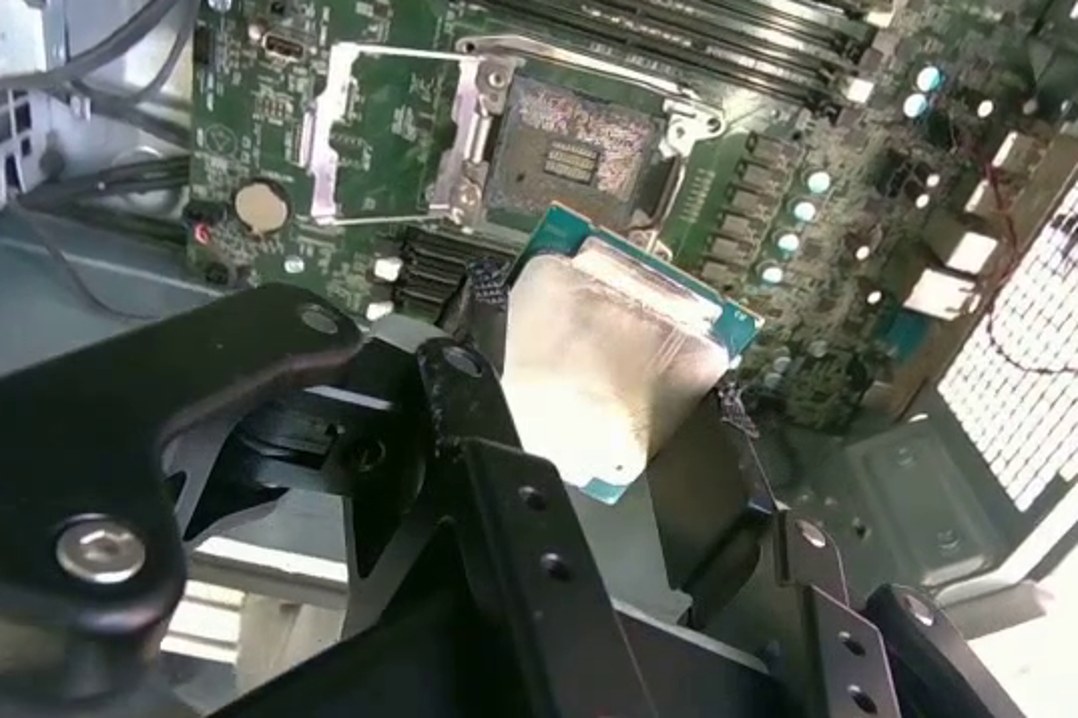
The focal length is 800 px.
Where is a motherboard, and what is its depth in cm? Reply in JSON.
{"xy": [767, 107], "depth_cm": 29.2}
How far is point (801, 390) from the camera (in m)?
0.364
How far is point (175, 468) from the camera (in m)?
0.081
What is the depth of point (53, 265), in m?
0.319
